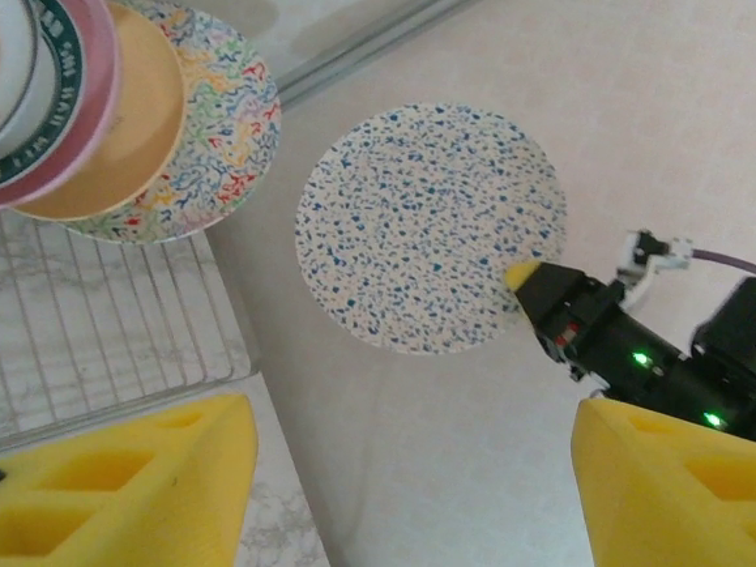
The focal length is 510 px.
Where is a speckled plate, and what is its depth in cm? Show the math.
Location: (432, 197)
Edge pixels: (351, 333), (503, 119)
Size in the image = sqrt((503 - 351)^2 + (333 - 119)^2) = 262 px
Real size ≈ 25.0 cm
Depth = focal length * real size / size in the image = 510 * 25.0 / 262 = 48.7 cm
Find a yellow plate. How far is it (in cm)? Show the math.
Location: (142, 141)
Edge pixels: (77, 219), (163, 34)
Size in the image = sqrt((163 - 77)^2 + (219 - 34)^2) = 204 px
Real size ≈ 17.4 cm
Depth = focal length * real size / size in the image = 510 * 17.4 / 204 = 43.5 cm
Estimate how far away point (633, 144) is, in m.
0.646
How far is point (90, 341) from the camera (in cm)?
48.4
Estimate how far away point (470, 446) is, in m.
0.688
